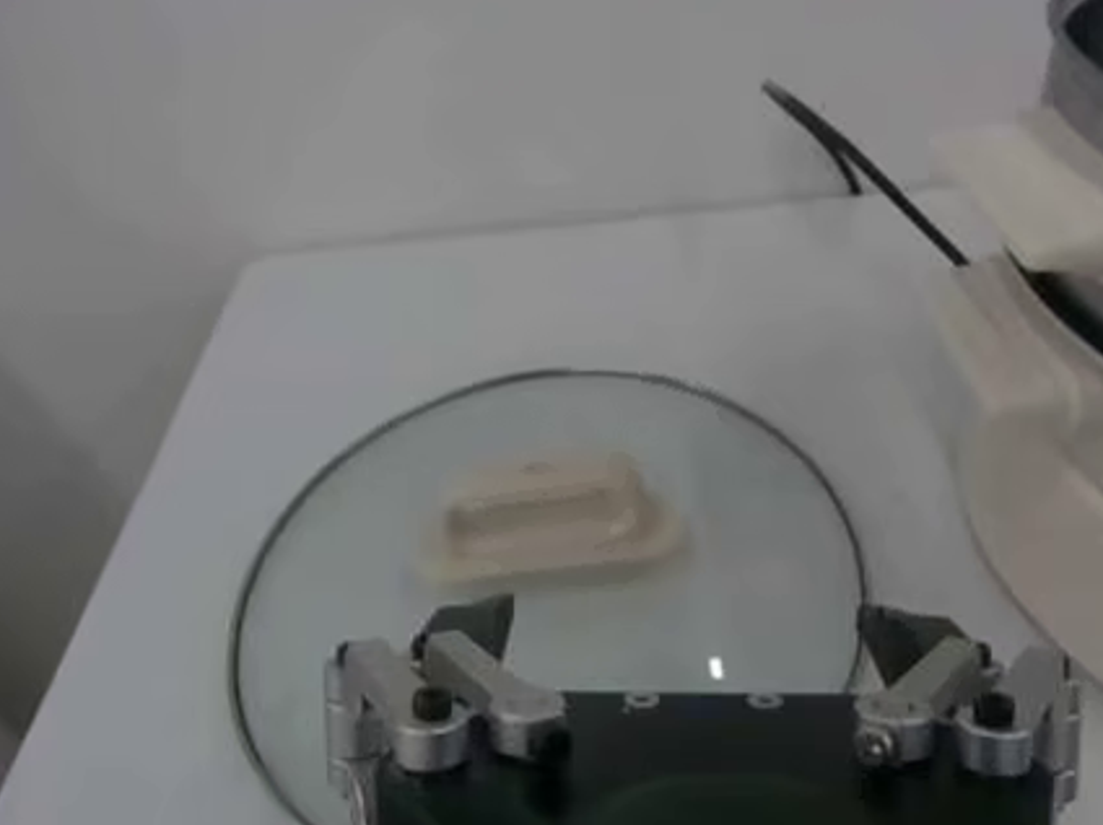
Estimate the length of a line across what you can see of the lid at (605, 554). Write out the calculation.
Physical span ≈ 28.0 cm
Endpoints: (231, 685), (824, 478)
Span in the image = √((824 - 231)² + (685 - 478)²) = 628 px
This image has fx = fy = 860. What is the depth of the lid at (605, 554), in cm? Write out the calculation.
Depth = focal length × physical span / span in the image = 860 × 28.0 / 628 = 38.3 cm
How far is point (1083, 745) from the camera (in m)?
0.319
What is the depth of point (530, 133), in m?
0.574
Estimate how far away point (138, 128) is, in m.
0.539
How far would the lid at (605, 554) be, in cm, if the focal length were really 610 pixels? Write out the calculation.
Depth = focal length × physical span / span in the image = 610 × 28.0 / 628 = 27.2 cm
